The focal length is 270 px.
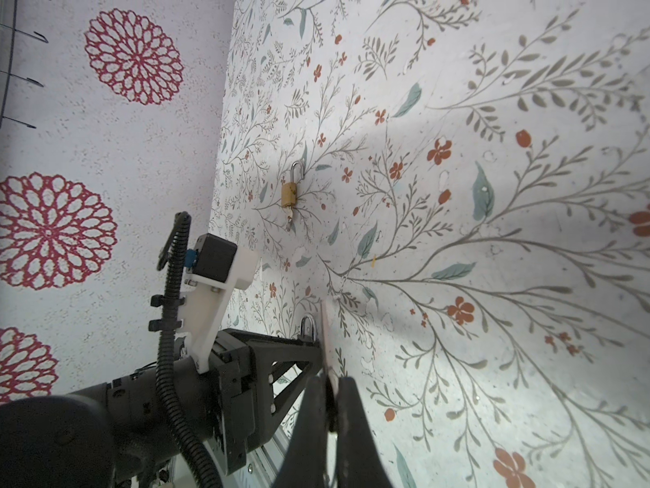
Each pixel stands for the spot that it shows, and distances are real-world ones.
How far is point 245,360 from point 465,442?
0.490ft

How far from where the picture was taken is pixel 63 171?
543 millimetres

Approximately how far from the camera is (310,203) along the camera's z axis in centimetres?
29.8

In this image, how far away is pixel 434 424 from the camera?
169 millimetres

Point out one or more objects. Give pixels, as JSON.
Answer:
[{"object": "thin key", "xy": [326, 334]}]

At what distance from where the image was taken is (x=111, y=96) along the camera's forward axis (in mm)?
569

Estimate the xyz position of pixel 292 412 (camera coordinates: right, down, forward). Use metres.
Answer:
(-0.034, 0.168, 0.297)

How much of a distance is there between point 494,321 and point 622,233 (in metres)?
0.065

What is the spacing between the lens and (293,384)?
23.7 centimetres

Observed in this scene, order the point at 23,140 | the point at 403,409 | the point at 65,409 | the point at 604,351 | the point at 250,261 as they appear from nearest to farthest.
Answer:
the point at 604,351 → the point at 65,409 → the point at 403,409 → the point at 250,261 → the point at 23,140

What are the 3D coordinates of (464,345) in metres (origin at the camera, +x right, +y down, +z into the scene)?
(0.082, 0.055, 0.157)

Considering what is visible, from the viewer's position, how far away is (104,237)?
1.942 feet

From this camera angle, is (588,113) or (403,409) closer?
(588,113)

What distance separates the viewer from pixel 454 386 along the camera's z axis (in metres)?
0.160

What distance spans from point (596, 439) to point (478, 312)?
6.3 centimetres

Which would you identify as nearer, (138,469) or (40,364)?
(138,469)

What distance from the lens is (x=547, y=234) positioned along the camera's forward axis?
5.05 inches

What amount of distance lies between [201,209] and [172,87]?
0.872ft
